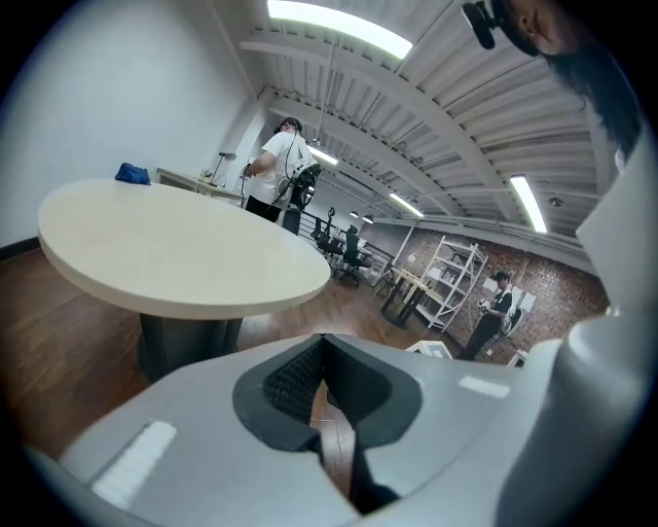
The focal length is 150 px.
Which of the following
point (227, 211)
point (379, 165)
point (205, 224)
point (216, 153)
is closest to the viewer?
point (205, 224)

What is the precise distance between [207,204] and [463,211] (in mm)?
4530

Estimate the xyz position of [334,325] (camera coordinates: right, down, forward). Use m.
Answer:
(0.088, 0.619, 1.453)

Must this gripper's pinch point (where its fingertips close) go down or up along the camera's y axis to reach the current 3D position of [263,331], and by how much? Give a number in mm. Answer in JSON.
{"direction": "down", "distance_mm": 426}

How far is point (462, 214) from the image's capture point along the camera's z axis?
289.4cm

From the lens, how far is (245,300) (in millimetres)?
187

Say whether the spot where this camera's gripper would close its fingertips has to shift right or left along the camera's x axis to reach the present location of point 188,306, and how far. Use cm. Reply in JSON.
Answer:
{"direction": "left", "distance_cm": 15.6}

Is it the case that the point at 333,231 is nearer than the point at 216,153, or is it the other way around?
the point at 216,153

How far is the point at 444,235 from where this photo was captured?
3452 millimetres

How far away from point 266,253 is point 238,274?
156 mm

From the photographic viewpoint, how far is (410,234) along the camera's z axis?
4298mm

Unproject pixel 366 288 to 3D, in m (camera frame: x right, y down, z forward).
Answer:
(0.858, 0.547, 3.167)

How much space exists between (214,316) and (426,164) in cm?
347.3

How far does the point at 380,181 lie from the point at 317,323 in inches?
160.59

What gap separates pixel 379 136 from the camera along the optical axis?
86.98 inches

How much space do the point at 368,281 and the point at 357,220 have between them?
74.08 inches

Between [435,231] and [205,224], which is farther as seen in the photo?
[435,231]

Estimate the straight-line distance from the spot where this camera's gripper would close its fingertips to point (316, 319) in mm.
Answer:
1403

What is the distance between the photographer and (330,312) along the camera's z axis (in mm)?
1664

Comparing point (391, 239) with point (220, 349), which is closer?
point (220, 349)

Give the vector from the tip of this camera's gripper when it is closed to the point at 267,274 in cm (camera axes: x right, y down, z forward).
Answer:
(-11.7, -3.1, 17.3)

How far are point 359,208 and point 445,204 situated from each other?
7.424 ft

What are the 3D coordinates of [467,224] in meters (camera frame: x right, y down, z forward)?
(3.304, -0.884, 2.826)

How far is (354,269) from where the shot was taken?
340.4 centimetres

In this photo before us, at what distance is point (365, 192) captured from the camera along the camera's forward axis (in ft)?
13.44

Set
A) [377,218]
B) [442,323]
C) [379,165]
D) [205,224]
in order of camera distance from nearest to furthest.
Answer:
[205,224] < [442,323] < [379,165] < [377,218]

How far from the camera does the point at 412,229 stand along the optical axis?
422.4 centimetres
